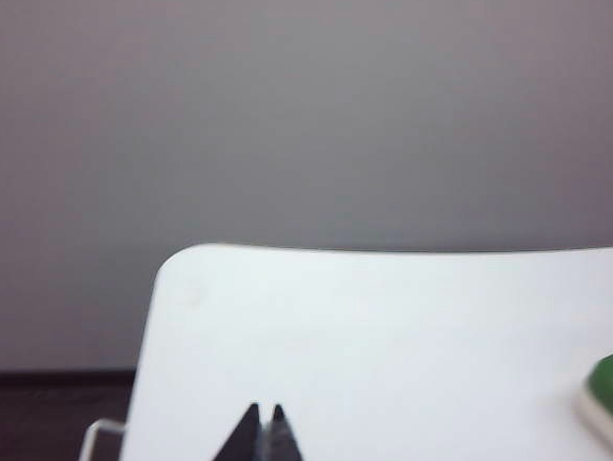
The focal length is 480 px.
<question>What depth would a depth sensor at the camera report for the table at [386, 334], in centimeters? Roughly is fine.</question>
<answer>42</answer>
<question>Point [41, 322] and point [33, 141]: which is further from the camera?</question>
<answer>point [41, 322]</answer>
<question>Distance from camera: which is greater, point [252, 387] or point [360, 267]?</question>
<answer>point [360, 267]</answer>
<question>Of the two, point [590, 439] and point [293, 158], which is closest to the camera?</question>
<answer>point [590, 439]</answer>
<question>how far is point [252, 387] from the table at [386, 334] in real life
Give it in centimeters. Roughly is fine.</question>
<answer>13</answer>
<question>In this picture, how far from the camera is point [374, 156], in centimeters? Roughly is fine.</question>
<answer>82</answer>
